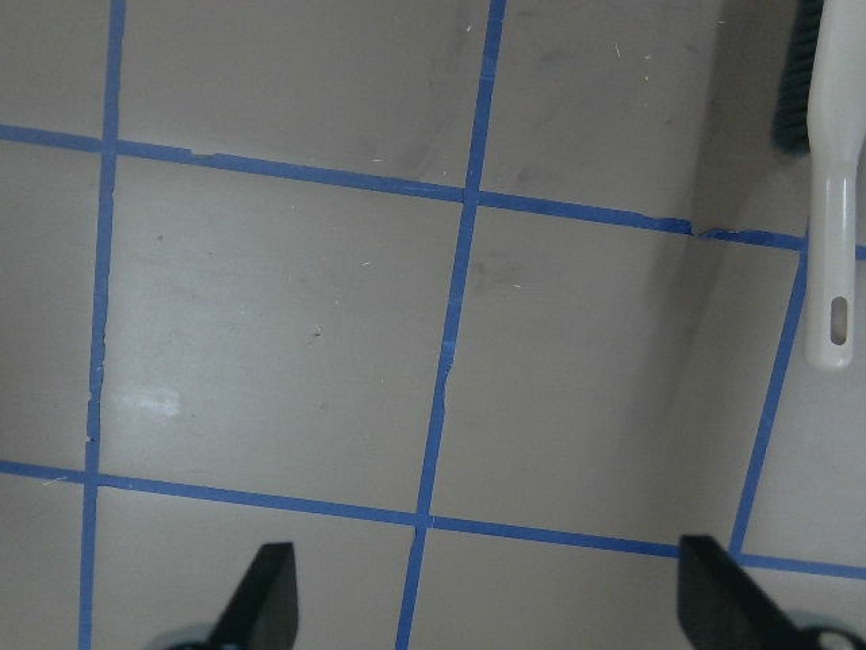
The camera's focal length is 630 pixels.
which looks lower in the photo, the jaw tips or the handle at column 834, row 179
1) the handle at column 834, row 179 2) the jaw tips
2
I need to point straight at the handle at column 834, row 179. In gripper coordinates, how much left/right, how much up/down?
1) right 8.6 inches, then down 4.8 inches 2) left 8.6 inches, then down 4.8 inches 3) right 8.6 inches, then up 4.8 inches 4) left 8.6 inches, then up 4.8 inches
3
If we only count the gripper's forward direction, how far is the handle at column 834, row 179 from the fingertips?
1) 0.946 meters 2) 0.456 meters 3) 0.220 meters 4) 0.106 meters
3
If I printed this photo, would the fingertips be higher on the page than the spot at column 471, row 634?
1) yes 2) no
1
